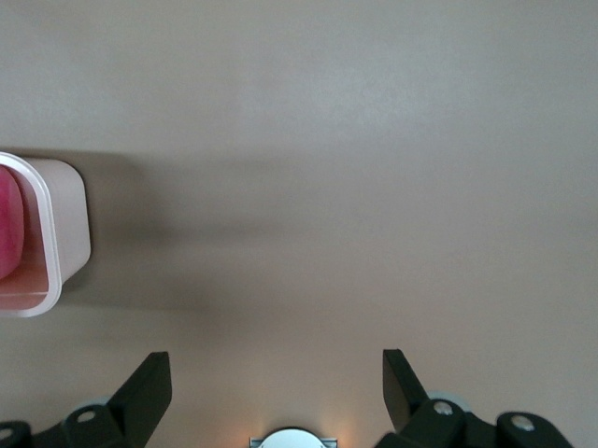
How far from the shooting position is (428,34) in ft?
1.799

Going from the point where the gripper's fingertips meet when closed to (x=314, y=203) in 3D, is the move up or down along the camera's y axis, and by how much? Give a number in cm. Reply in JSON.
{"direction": "up", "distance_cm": 9.8}

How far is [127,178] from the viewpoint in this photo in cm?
60.9

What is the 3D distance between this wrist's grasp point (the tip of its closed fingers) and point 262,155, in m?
0.473

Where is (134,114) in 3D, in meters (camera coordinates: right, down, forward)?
(-0.270, -0.180, 0.581)

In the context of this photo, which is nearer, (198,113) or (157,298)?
(198,113)

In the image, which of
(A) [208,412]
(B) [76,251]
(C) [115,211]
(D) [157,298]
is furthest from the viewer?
(A) [208,412]

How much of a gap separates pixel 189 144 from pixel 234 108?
0.096 meters

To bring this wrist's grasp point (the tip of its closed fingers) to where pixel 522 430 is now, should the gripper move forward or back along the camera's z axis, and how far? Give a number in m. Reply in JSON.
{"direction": "back", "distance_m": 0.072}

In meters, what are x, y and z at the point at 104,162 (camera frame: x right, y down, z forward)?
(-0.330, -0.105, 0.601)

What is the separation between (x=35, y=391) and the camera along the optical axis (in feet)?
2.383

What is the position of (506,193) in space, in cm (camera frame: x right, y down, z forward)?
(35.3, -5.5, 61.6)

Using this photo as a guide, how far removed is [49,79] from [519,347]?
0.957m

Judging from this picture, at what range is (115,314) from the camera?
0.679m

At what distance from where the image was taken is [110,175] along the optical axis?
60.7cm

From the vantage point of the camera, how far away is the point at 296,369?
71.3cm

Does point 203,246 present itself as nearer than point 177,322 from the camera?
Yes

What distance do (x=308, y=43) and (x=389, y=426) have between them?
0.749 meters

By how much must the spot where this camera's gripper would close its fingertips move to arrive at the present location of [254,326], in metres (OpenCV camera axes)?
(-0.078, 0.132, 0.523)

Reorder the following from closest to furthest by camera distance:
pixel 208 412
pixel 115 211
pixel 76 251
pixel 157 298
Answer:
pixel 76 251 < pixel 115 211 < pixel 157 298 < pixel 208 412

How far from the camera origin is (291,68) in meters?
0.562

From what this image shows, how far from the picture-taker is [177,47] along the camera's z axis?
554 mm

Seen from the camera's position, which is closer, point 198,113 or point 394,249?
point 198,113

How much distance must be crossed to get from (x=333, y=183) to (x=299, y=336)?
0.301 m

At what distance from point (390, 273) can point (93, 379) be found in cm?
62.2

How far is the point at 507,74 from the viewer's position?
1.849ft

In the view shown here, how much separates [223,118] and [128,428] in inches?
20.84
